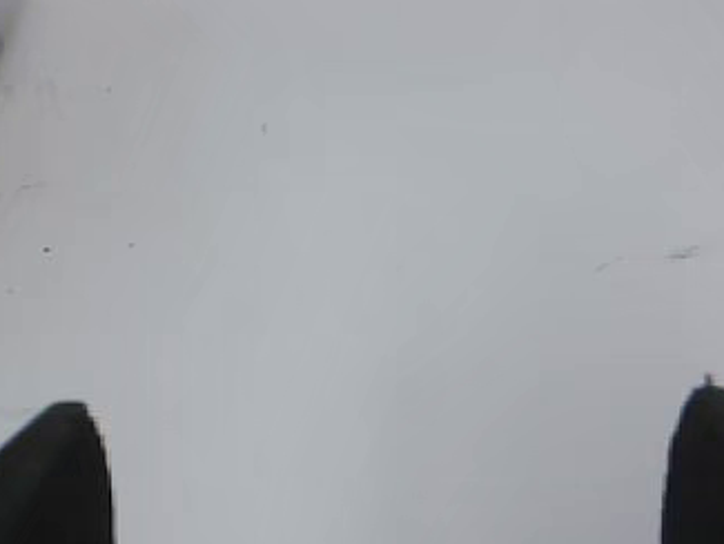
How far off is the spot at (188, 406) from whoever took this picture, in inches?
I'd estimate 14.3 in.

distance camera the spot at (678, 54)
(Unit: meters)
The spot at (678, 54) sits about 0.441 m away.

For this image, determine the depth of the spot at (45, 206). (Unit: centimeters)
Approximately 41.0 cm.

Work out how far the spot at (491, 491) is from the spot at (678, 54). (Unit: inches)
About 8.1 in, straight-line.

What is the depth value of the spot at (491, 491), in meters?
It's roughly 0.344 m from the lens.

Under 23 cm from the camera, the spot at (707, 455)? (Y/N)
Y

